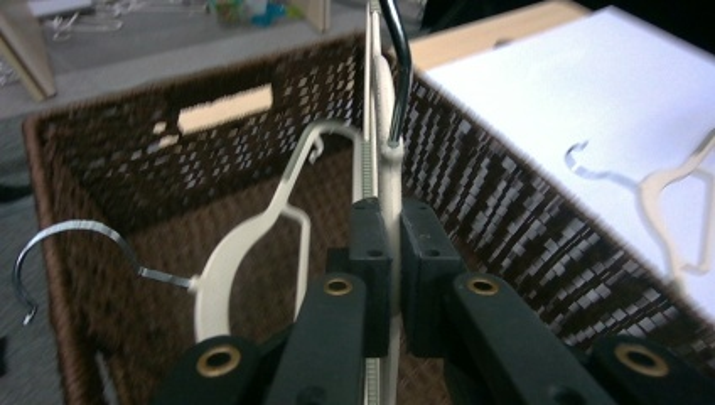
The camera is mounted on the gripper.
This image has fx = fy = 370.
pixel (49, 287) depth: 6.5 inches.
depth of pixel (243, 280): 11.3 inches.
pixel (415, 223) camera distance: 3.7 inches.
